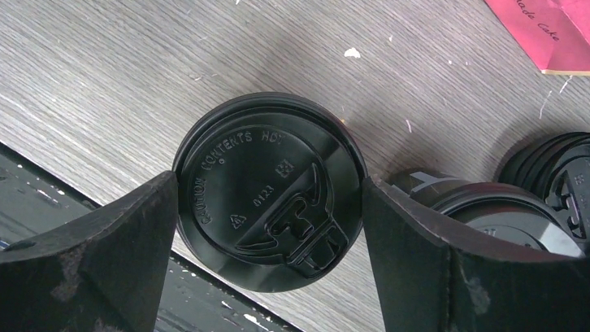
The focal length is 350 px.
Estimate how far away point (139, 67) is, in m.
0.235
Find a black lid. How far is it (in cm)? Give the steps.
Pixel: (270, 164)
Edges: (265, 92), (278, 291)
Apparent span = sqrt((278 - 265)^2 + (291 - 92)^2) = 199 px
True span ≈ 8.7 cm
Distance = focal length * true span / apparent span = 350 * 8.7 / 199 = 15.3 cm
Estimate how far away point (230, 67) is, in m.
0.237
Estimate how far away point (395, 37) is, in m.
0.236
